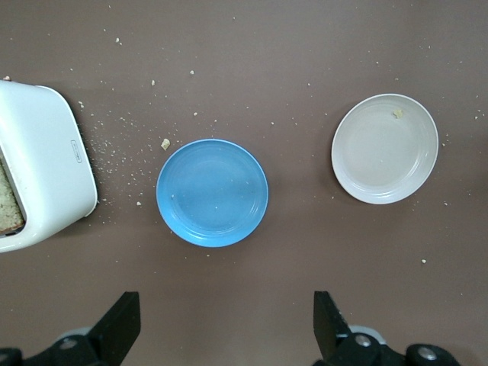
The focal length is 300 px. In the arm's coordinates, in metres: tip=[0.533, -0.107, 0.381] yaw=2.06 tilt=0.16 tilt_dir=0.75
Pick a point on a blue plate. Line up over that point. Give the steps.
Blue plate: pixel (212, 184)
Spot straight below the gripper: (231, 171)
Offset right in the picture ≈ -0.036 m
Offset up in the picture ≈ -0.024 m
Picture right, in the arm's axes = (cos(yaw), sin(yaw)) = (cos(2.06), sin(2.06)) = (-0.470, 0.883)
Picture up, in the arm's axes = (-sin(yaw), cos(yaw)) = (-0.883, -0.470)
Move = offset right · picture right + offset up · picture up = -0.036 · (-0.470, 0.883) + (-0.024) · (-0.883, -0.470) = (0.038, -0.021) m
New position = tip + move = (0.533, -0.107) + (0.038, -0.021) = (0.571, -0.128) m
Distance to move = √(0.038² + (-0.021)²) = 0.043 m
Lined up to begin with (within 0.02 m)? 0.043 ≥ 0.02, so no
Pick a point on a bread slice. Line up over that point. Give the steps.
Bread slice: pixel (11, 215)
Spot straight below the gripper: (231, 171)
Offset right in the picture ≈ -0.276 m
Offset up in the picture ≈ -0.015 m
Picture right, in the arm's axes = (cos(yaw), sin(yaw)) = (cos(2.06), sin(2.06)) = (-0.470, 0.883)
Picture up, in the arm's axes = (-sin(yaw), cos(yaw)) = (-0.883, -0.470)
Move = offset right · picture right + offset up · picture up = -0.276 · (-0.470, 0.883) + (-0.015) · (-0.883, -0.470) = (0.143, -0.237) m
New position = tip + move = (0.533, -0.107) + (0.143, -0.237) = (0.676, -0.344) m
Distance to move = √(0.143² + (-0.237)²) = 0.277 m
Lined up to begin with (within 0.02 m)? 0.277 ≥ 0.02, so no
